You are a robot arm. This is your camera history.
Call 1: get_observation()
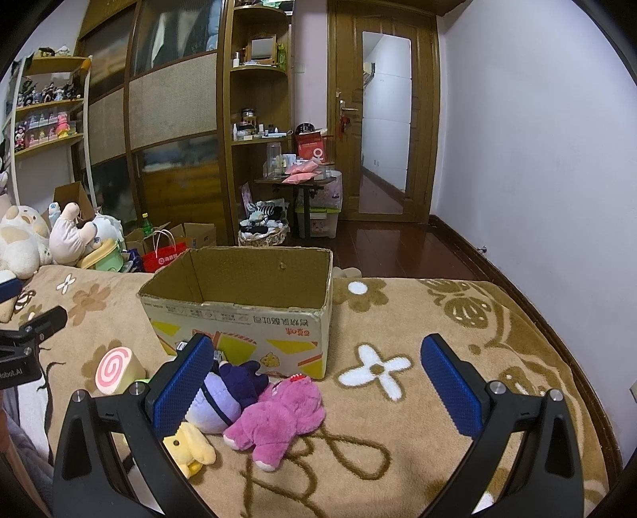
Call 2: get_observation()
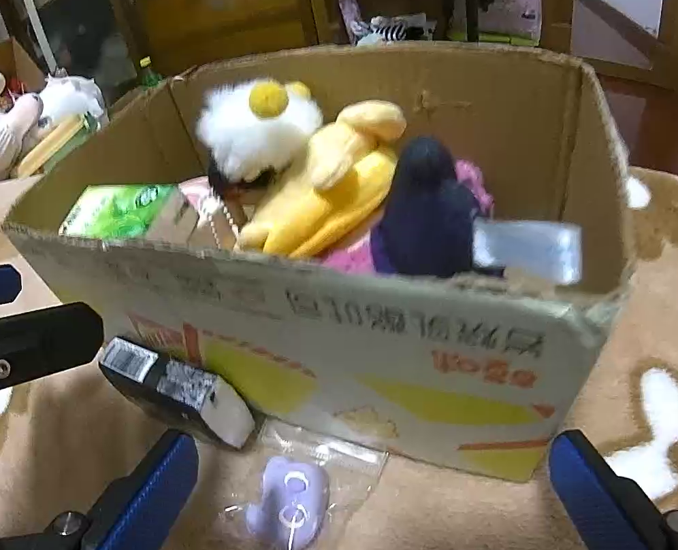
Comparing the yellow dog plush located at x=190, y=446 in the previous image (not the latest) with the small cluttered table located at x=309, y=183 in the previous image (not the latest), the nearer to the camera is the yellow dog plush.
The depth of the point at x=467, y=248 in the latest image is 8.3 cm.
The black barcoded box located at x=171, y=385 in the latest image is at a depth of 15.1 cm.
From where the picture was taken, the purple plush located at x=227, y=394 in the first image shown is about 21.7 cm away.
